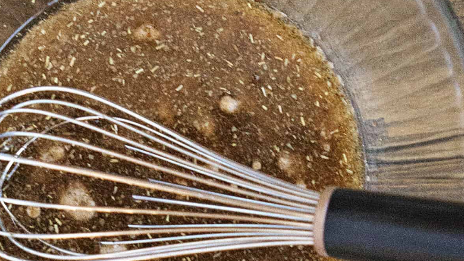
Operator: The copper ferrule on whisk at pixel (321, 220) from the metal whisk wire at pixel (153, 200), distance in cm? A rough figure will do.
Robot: 8 cm
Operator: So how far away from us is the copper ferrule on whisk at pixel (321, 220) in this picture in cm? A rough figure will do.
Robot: 35 cm
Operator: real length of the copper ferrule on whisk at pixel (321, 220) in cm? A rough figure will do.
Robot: 2 cm
